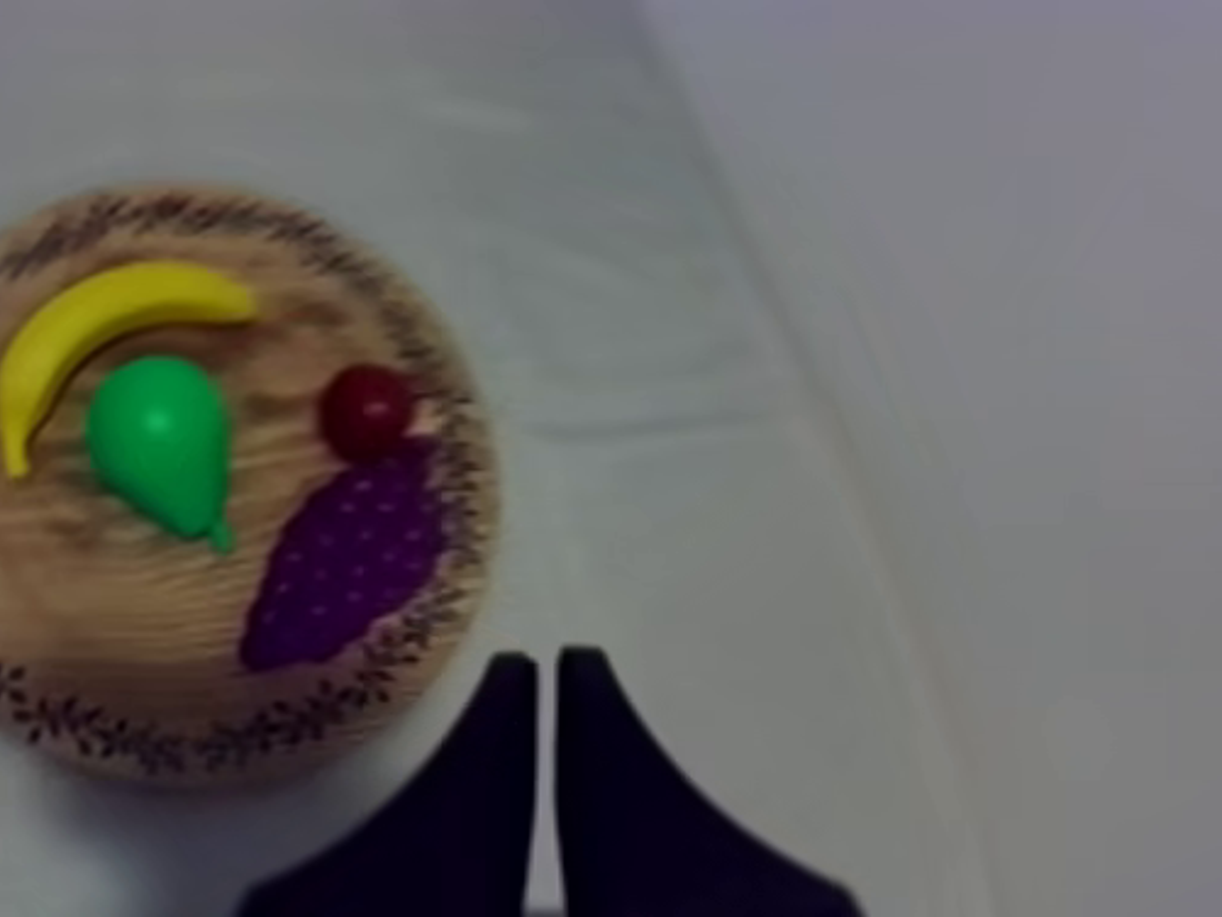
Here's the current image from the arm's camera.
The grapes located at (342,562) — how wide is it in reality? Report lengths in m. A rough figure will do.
0.06 m.
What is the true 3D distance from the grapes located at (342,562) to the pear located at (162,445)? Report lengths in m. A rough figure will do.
0.09 m.
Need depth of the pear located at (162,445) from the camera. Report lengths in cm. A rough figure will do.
37 cm.
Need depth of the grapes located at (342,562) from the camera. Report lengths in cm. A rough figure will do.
39 cm.
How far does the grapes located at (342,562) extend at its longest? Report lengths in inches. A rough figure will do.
5 in.
